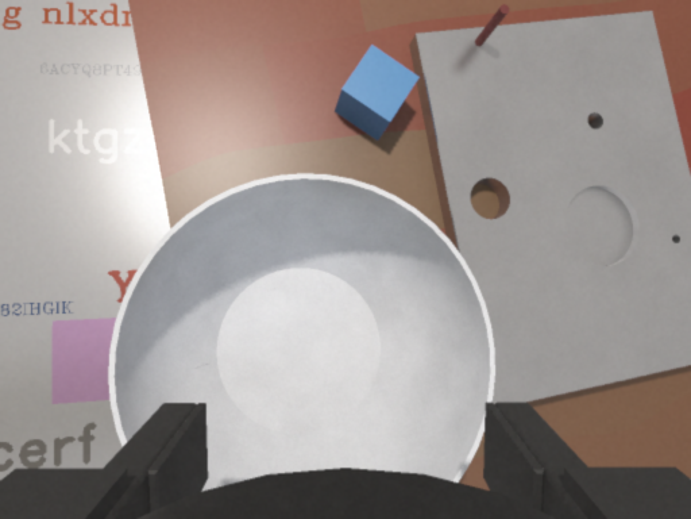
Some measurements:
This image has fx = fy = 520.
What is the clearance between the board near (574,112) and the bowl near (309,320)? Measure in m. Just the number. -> 0.030
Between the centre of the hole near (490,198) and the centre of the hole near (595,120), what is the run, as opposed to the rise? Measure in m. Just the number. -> 0.075
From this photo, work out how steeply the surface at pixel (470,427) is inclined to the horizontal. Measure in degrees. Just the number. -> 88
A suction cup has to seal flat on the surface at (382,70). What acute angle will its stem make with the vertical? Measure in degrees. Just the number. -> 0
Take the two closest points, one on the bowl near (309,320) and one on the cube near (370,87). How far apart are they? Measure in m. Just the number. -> 0.051
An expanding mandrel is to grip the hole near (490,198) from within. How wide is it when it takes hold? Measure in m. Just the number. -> 0.021
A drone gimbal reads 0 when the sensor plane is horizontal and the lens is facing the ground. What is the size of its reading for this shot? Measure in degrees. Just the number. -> 10
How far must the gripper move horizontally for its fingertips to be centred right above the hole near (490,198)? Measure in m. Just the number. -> 0.128
